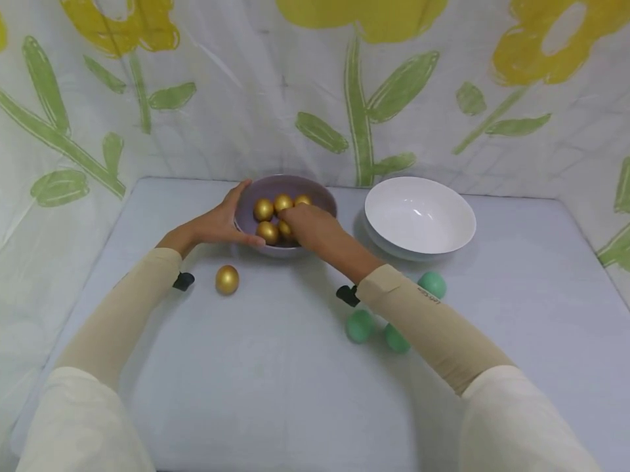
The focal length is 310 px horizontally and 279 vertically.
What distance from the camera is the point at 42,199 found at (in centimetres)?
42.5

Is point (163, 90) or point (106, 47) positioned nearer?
point (106, 47)

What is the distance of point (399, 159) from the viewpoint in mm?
653

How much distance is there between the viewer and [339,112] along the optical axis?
1.828ft

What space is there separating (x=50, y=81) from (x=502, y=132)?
0.74 meters

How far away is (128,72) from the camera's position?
18.25 inches

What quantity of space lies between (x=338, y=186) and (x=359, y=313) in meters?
0.34

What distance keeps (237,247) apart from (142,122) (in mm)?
316

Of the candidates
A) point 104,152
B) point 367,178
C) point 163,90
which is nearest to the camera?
point 163,90

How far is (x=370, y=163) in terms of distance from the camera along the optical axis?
0.67 metres

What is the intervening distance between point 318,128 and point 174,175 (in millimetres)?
351

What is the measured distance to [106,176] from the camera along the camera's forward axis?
569mm

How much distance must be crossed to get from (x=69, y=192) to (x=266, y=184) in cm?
34.7

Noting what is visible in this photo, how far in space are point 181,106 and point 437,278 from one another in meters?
0.58

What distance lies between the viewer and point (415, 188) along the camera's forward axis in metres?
0.65

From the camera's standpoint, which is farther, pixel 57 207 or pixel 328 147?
pixel 328 147

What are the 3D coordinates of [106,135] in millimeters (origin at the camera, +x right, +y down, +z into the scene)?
(-400, -216, 557)

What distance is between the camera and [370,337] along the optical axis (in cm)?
52.0

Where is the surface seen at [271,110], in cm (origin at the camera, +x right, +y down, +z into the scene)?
(-7.9, -25.2, 55.6)

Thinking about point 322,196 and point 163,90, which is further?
point 322,196

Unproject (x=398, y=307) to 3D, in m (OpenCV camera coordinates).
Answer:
(0.104, 0.101, 0.407)

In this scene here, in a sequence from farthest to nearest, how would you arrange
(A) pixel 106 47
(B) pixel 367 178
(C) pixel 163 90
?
1. (B) pixel 367 178
2. (C) pixel 163 90
3. (A) pixel 106 47

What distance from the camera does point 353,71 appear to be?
0.49 metres
